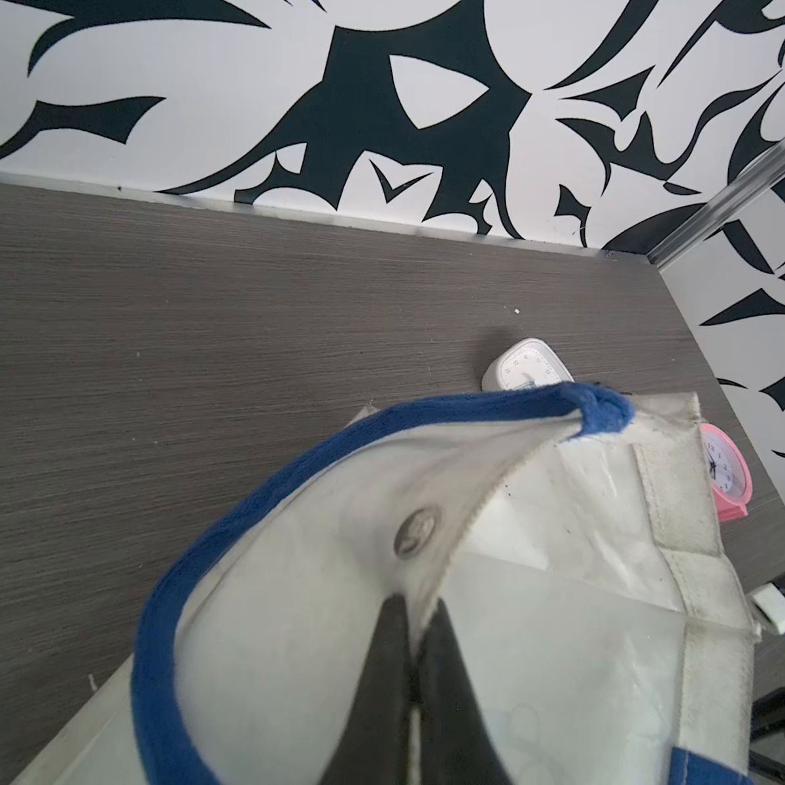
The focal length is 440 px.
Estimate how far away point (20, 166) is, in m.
0.402
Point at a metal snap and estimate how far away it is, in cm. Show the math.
Position in the image: (417, 527)
Endpoints: (397, 555), (433, 507)
Apparent size = √((433 − 397)² + (555 − 507)²) = 60 px
Real size ≈ 1.4 cm
Depth = focal length × real size / apparent size = 440 × 1.4 / 60 = 10.3 cm
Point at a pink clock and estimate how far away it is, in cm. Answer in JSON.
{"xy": [727, 467], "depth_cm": 58.1}
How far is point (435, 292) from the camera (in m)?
0.547
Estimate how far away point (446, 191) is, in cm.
57.8
